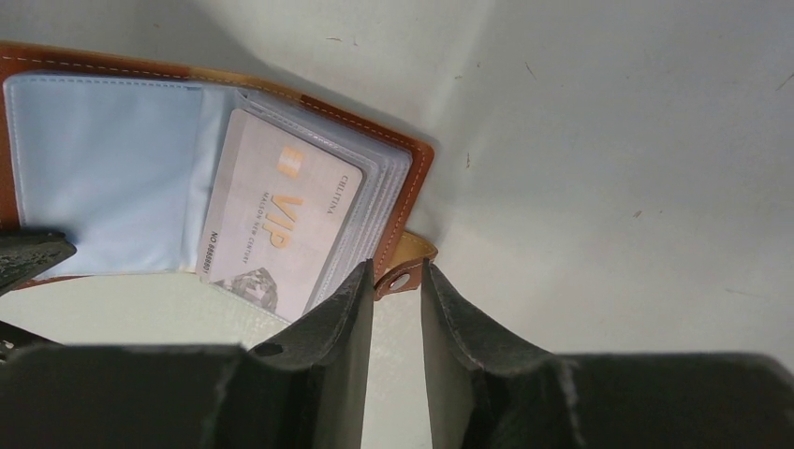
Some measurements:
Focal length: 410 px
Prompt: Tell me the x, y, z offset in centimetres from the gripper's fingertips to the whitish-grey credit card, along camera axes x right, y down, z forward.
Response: (-4.5, -3.1, 1.3)

